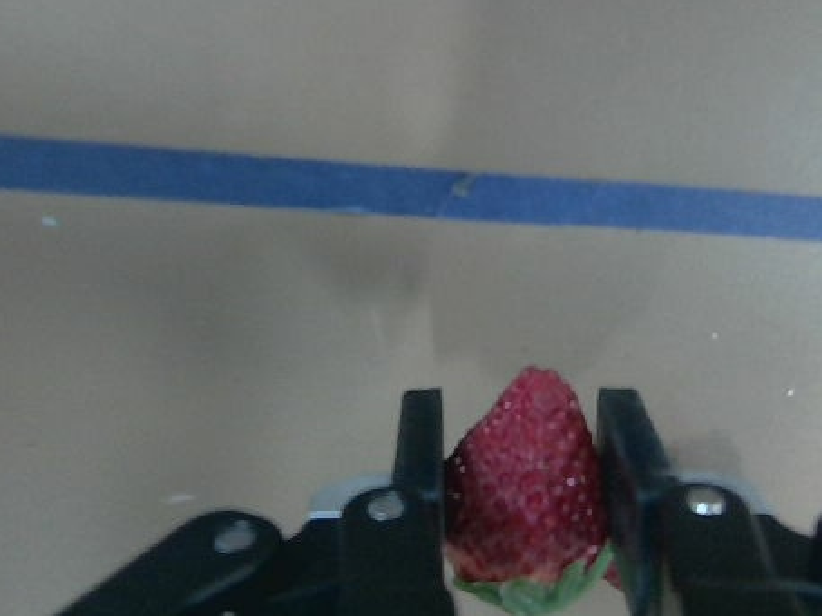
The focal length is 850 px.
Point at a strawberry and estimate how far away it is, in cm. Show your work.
Pixel: (525, 548)
Opposite edges: (505, 389), (537, 615)
Size in pixels = sqrt((537 - 505)^2 + (615 - 389)^2) = 228 px
True size ≈ 3.8 cm
Depth = focal length * true size / size in pixels = 850 * 3.8 / 228 = 14.2 cm
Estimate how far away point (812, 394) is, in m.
0.204
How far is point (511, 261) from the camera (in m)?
0.170
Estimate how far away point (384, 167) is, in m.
0.156
